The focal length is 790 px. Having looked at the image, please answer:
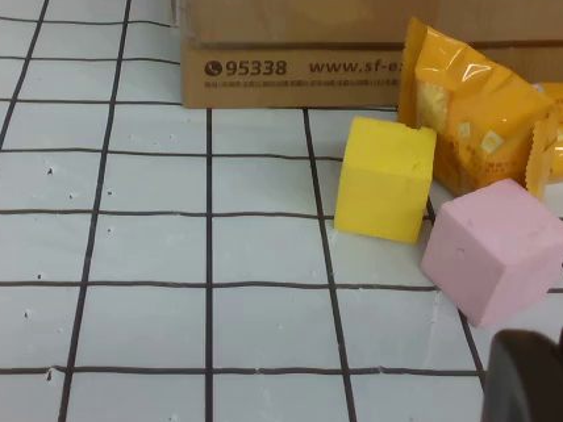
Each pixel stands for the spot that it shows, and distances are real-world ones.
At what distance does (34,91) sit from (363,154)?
0.576 ft

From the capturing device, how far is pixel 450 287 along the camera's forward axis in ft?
1.00

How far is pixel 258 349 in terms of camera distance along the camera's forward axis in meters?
0.28

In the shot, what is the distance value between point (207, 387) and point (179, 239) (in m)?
0.07

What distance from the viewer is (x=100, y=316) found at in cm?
29.1

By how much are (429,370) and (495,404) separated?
177 millimetres

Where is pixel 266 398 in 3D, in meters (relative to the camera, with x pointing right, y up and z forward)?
(-0.005, -0.064, 0.271)

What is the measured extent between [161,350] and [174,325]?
0.01 metres

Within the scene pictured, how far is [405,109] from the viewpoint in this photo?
0.35 metres

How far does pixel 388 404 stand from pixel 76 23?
0.914 feet

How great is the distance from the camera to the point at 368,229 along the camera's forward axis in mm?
328

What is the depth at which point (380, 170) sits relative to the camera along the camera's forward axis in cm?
30.7

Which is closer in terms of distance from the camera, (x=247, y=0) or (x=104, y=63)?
(x=247, y=0)

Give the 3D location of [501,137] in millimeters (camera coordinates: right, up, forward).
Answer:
(86, 29, 318)

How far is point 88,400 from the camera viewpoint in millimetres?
265

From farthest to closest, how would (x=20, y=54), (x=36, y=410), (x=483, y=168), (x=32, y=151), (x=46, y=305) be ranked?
(x=20, y=54) > (x=32, y=151) > (x=483, y=168) > (x=46, y=305) > (x=36, y=410)

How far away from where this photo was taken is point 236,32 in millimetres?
353

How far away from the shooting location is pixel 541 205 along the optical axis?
0.978 feet

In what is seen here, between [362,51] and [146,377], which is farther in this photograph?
[362,51]

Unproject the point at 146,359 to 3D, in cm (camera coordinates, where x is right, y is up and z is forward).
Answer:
(-4.7, -5.2, 27.9)

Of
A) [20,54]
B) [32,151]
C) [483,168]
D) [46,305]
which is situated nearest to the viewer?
[46,305]

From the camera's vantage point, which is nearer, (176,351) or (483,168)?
(176,351)

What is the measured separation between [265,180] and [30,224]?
0.10 m
